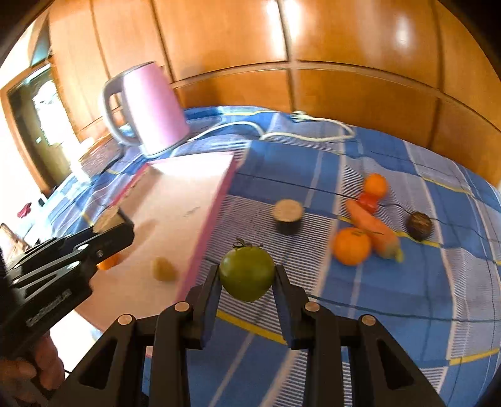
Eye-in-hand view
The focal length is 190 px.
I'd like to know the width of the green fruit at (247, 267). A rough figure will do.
32 millimetres.

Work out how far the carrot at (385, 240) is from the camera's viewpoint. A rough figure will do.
161 millimetres.

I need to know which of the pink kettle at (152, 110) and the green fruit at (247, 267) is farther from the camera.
The pink kettle.

